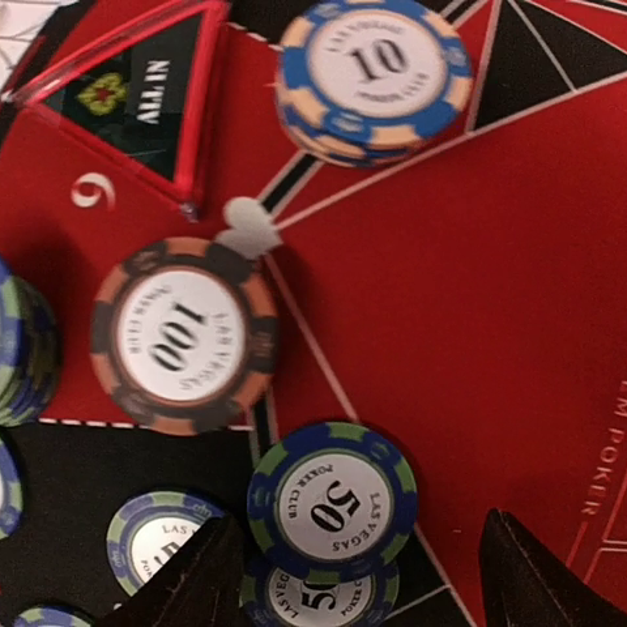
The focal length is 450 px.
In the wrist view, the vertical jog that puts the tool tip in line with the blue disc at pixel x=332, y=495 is 0.3 inches up.
